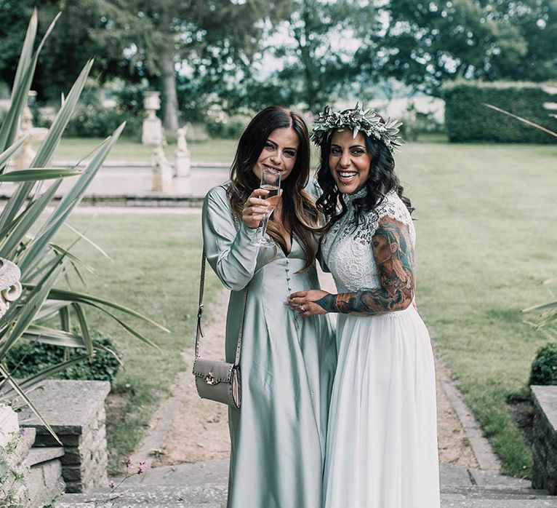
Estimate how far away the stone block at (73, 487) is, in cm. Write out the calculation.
Opposite edges: (65, 487), (83, 487)
Actual size ≈ 8.1 cm
Apparent size = 83 - 65 = 18 px
Focal length ≈ 750 px
Distance from the camera = focal length * actual size / apparent size = 750 * 8.1 / 18 = 337.5 cm
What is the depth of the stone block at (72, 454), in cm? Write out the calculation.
Opposite edges: (61, 457), (81, 457)
Actual size ≈ 8.6 cm
Apparent size = 81 - 61 = 20 px
Distance from the camera = focal length * actual size / apparent size = 750 * 8.6 / 20 = 322.5 cm
